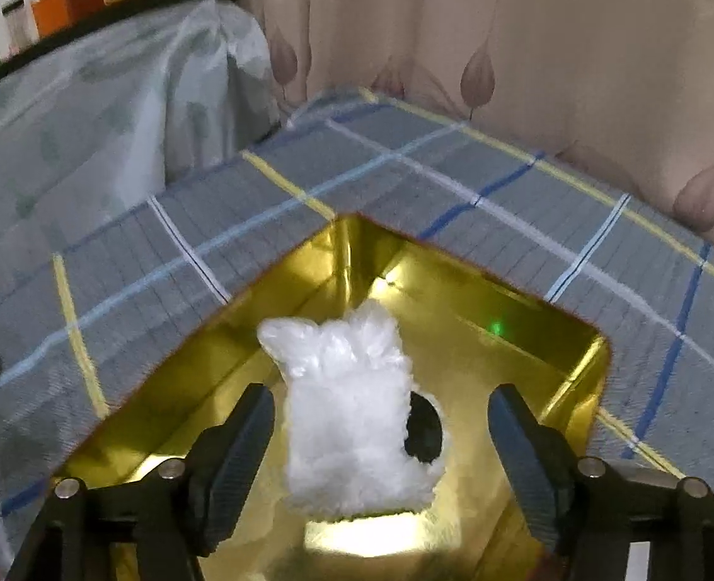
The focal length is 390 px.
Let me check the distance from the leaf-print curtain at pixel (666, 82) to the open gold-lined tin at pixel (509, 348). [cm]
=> 30.0 cm
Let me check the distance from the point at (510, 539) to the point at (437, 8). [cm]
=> 52.3 cm
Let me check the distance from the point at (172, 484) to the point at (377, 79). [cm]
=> 55.8 cm
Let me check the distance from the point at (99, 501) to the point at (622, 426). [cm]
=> 24.9 cm
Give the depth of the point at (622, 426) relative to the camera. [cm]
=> 18.3 cm
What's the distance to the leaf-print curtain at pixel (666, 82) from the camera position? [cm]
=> 23.5 cm
